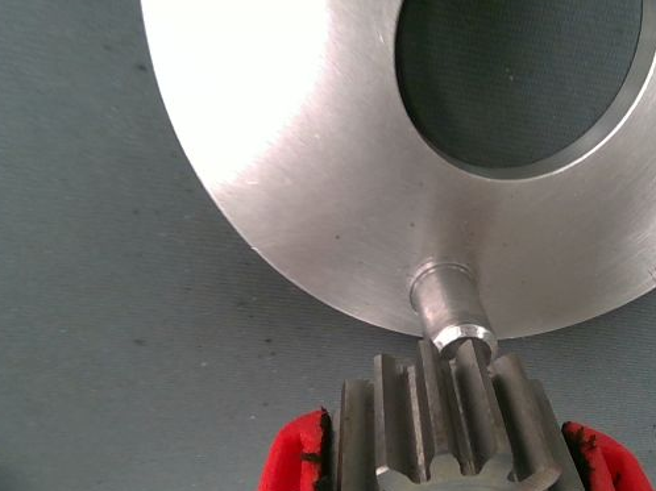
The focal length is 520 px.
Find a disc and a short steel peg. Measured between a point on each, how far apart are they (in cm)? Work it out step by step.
Disc: at (306, 161), depth ≈ 10.3 cm
Short steel peg: at (449, 307), depth ≈ 10.9 cm
Offset across the image ≈ 4.1 cm
Depth offset = 10.9 - 10.3 = 0.6 cm
Straight-line distance = √(offset across the image² + depth offset²) = √(4.1² + 0.6²) = 4.1 cm
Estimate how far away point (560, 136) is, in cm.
11.7
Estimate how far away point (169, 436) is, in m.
0.156
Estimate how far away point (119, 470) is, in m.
0.162
